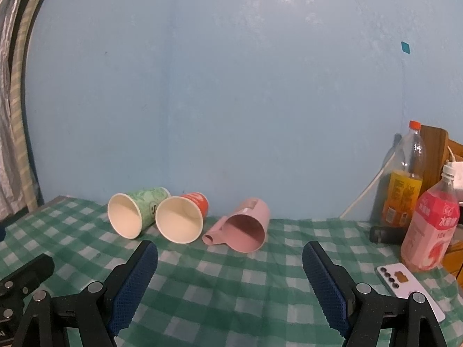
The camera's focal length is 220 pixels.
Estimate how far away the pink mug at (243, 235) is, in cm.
38.9
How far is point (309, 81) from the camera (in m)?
0.384
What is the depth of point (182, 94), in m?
0.414
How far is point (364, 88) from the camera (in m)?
0.373
